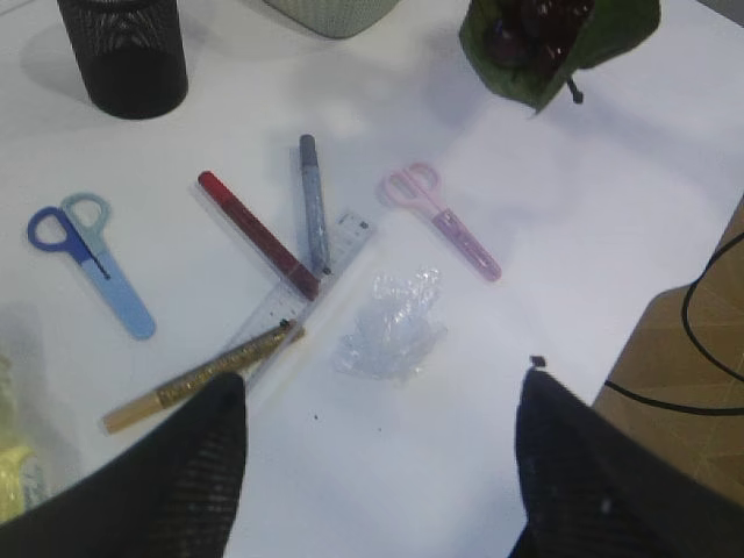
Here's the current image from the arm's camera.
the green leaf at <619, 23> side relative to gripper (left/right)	right
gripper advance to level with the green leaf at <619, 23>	16.7cm
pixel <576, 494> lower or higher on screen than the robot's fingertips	lower
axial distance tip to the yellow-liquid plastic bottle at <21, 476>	12.2cm
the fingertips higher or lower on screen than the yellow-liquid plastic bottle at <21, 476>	higher
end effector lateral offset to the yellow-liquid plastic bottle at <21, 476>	17.4cm left
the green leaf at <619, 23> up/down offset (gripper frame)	7.9cm up
